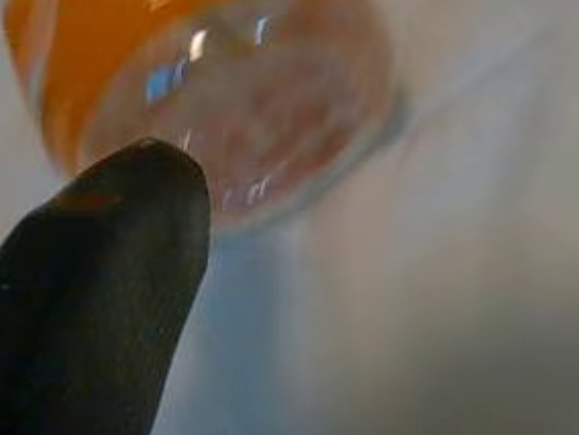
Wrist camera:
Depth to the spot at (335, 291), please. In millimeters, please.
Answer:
About 135 millimeters from the camera.
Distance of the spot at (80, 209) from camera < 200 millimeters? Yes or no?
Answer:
Yes
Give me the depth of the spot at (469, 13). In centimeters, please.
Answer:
Somewhere near 14.6 centimeters.
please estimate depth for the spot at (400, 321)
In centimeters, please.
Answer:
It's 13.0 centimeters away.
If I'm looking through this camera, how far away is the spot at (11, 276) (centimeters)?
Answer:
About 7.4 centimeters.
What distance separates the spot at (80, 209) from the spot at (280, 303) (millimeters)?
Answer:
It's about 58 millimeters.
